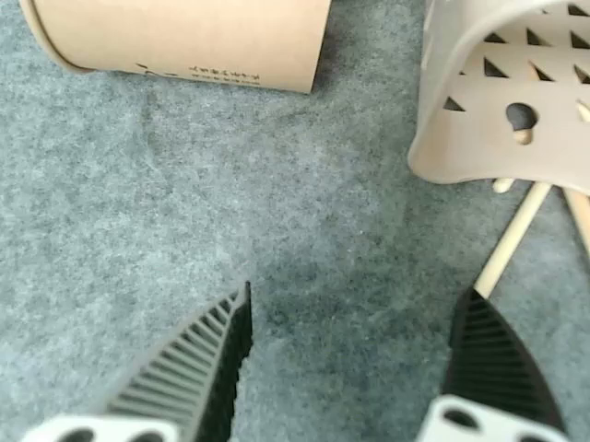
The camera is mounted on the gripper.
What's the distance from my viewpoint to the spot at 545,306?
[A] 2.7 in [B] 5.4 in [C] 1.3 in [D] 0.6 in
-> [B]
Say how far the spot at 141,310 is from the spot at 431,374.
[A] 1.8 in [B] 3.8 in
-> [B]
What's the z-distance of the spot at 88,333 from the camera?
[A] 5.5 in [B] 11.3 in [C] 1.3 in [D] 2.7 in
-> [A]
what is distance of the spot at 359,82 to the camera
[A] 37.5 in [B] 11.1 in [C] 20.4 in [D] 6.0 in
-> [D]
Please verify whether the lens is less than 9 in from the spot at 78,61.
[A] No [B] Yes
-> [B]
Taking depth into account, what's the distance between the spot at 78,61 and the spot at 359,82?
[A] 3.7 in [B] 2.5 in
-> [A]
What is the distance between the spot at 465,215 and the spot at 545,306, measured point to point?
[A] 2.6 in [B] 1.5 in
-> [B]
